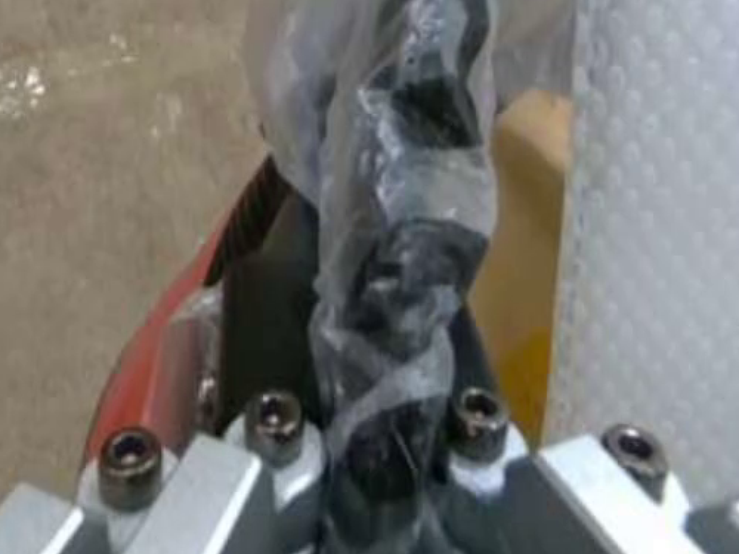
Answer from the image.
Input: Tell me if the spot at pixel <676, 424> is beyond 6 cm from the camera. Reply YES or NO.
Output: YES
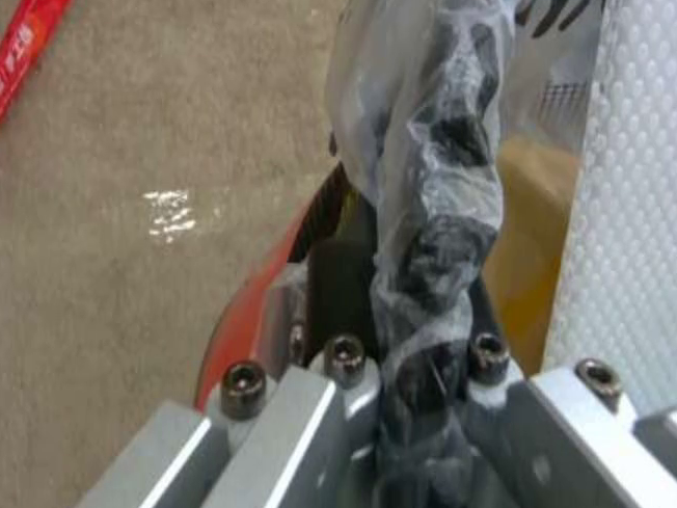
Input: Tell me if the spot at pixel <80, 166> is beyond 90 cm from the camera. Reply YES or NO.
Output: NO
